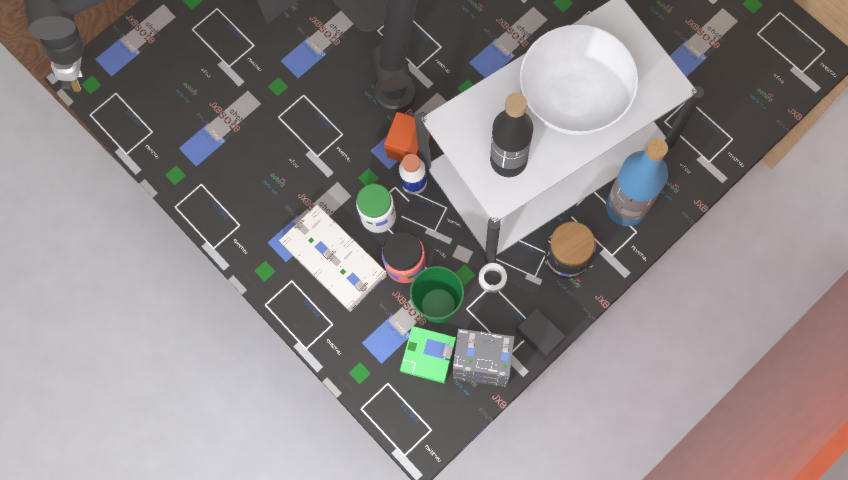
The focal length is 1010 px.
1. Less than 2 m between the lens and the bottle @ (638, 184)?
Yes
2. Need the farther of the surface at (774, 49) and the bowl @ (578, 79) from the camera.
surface at (774, 49)
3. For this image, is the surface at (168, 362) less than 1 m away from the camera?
No
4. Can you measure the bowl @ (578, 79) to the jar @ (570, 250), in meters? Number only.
0.29
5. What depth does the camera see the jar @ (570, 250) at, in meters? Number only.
1.70
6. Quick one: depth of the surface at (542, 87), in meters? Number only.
1.63
